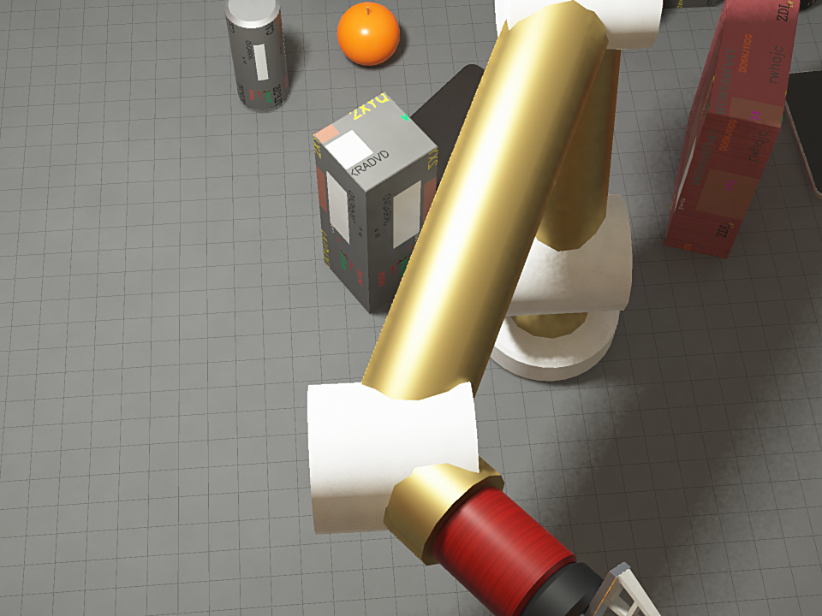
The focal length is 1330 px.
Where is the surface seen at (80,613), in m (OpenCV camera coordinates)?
(-0.276, 0.255, 1.113)

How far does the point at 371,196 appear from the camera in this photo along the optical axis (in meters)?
1.092

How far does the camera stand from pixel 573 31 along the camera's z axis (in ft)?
3.129

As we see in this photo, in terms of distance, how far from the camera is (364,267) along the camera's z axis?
1191 mm

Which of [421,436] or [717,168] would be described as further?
[717,168]

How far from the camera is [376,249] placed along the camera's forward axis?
45.97 inches

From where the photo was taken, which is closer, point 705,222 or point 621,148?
point 705,222

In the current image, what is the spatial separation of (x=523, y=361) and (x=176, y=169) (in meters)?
0.409

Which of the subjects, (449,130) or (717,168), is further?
(449,130)

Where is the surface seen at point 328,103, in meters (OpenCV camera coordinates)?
(-0.086, -0.212, 1.381)

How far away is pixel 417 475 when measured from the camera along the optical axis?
86.9cm

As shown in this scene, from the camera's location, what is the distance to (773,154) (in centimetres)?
135.5

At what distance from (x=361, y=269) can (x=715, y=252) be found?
0.350 metres

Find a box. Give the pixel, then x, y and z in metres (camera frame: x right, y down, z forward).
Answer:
(732, 123), at (0.271, -0.155, 1.121)

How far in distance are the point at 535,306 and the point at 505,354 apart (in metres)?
0.088

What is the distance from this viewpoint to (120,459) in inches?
46.52

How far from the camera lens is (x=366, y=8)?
4.444ft

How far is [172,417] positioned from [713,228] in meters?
0.533
